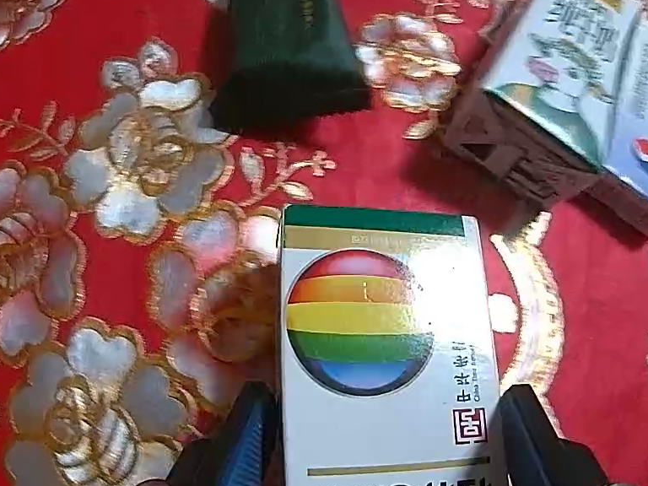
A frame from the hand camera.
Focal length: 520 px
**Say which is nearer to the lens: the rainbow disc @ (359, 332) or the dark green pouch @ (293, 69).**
The rainbow disc is nearer.

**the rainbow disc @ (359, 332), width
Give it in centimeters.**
3.0cm or so.

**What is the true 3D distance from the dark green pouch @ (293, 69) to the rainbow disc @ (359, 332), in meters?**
It comes to 0.084m.

